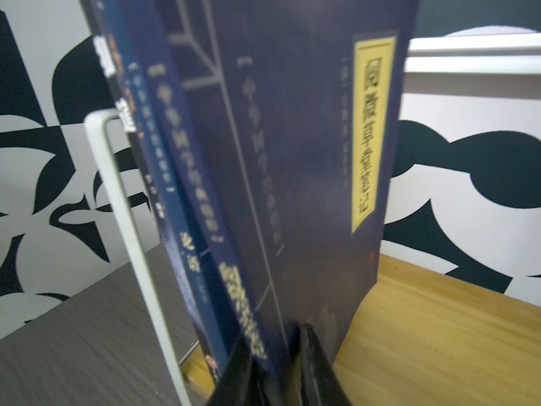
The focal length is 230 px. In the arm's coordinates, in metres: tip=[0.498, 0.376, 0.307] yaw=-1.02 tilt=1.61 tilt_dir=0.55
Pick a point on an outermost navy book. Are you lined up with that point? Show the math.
Outermost navy book: at (275, 81)
Going straight down, the gripper lands: below the image
Offset right in the image: about -0.004 m
Offset up in the image: about 0.013 m
Image right, in the arm's axes = (cos(yaw), sin(yaw)) = (cos(-1.02), sin(-1.02)) = (0.523, -0.852)
Image up, in the arm's axes = (-sin(yaw), cos(yaw)) = (0.852, 0.523)
Move = offset right * image right + offset up * image up = -0.004 * (0.523, -0.852) + 0.013 * (0.852, 0.523) = (0.009, 0.010) m
Goal = tip + move = (0.498, 0.376) + (0.009, 0.010) = (0.507, 0.386) m
Length of the move = sqrt(0.009^2 + 0.010^2) = 0.013 m
Lined up (within 0.02 m)? 0.013 < 0.02, so yes
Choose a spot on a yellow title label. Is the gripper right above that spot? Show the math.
Yellow title label: at (375, 51)
Going straight down, the gripper lands: below the image
Offset right in the image: about 0.043 m
Offset up in the image: about 0.062 m
Image right, in the arm's axes = (cos(yaw), sin(yaw)) = (cos(-1.02), sin(-1.02)) = (0.523, -0.852)
Image up, in the arm's axes = (-sin(yaw), cos(yaw)) = (0.852, 0.523)
Move = offset right * image right + offset up * image up = 0.043 * (0.523, -0.852) + 0.062 * (0.852, 0.523) = (0.075, -0.004) m
Goal = tip + move = (0.498, 0.376) + (0.075, -0.004) = (0.573, 0.372) m
Length of the move = sqrt(0.075^2 + (-0.004)^2) = 0.075 m
Lined up (within 0.02 m)? 0.075 >= 0.02, so no
